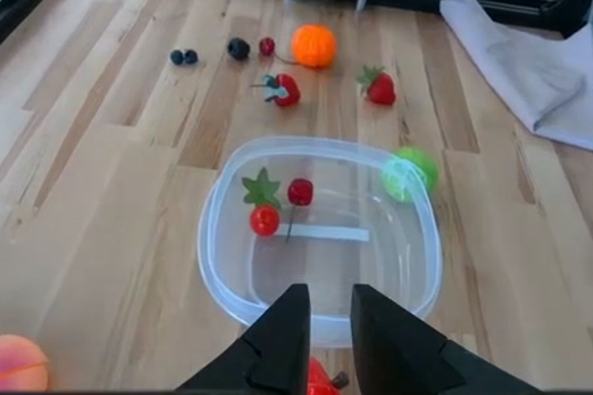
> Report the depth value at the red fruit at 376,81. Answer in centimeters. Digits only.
46.9
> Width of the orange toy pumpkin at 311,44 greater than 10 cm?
no
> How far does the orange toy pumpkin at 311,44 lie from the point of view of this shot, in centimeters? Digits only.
48.9
